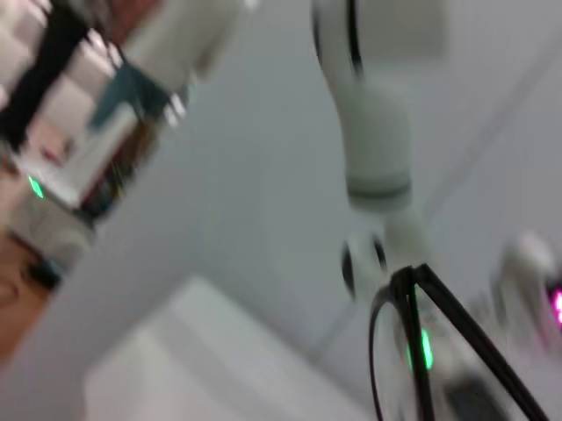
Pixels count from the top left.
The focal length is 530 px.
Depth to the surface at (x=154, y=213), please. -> 0.788 m.
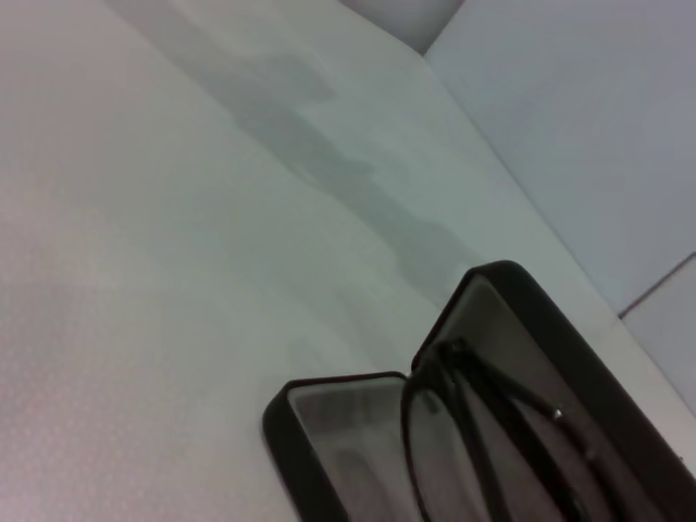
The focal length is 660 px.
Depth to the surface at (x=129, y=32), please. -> 0.351 m.
